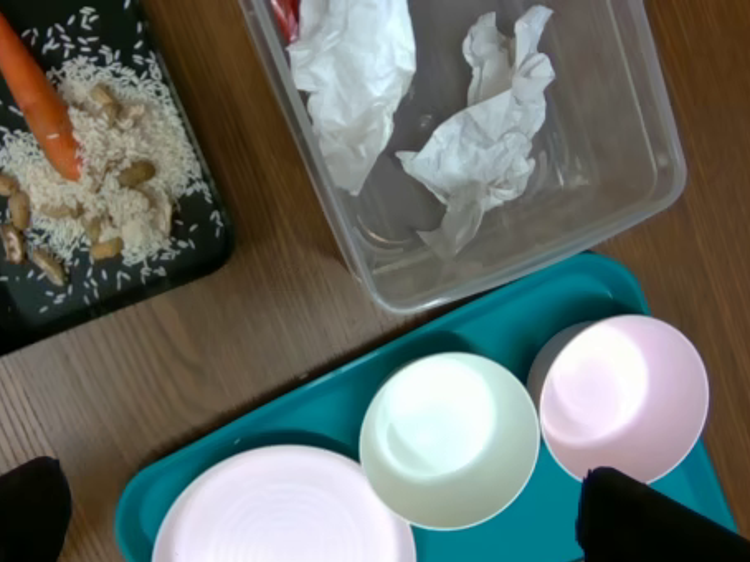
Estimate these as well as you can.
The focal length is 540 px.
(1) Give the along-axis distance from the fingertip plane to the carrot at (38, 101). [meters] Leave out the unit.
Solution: 0.269
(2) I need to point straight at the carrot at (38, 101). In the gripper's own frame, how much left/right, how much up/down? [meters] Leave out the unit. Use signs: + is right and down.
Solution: -0.173, -0.038
